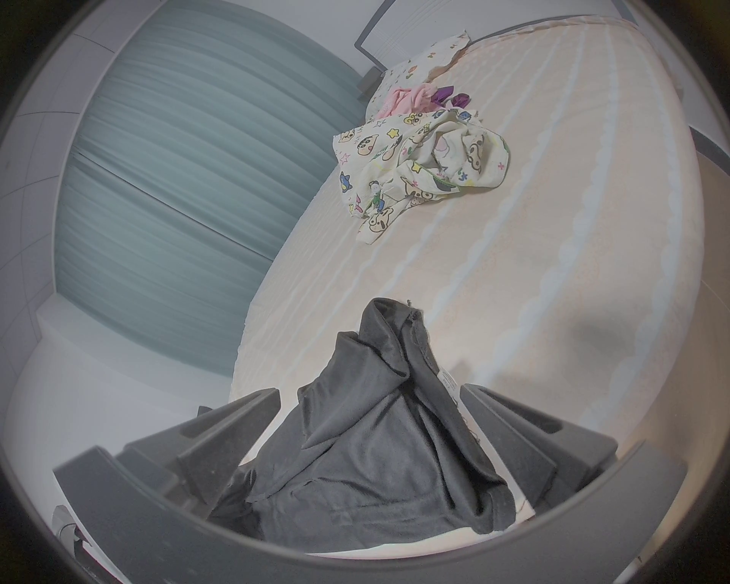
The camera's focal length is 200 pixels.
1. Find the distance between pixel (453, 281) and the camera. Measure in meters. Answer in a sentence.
The estimated depth of pixel (453, 281) from the camera is 0.18 meters.
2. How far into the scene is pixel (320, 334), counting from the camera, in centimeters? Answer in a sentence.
From where the picture was taken, pixel (320, 334) is about 33 centimeters away.
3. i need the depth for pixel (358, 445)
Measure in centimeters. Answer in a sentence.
The range from the camera to pixel (358, 445) is 15 centimeters.
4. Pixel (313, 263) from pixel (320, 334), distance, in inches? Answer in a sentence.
The vector from pixel (313, 263) to pixel (320, 334) has a length of 10 inches.
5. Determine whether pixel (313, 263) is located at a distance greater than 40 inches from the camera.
nope
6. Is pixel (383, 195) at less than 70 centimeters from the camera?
yep
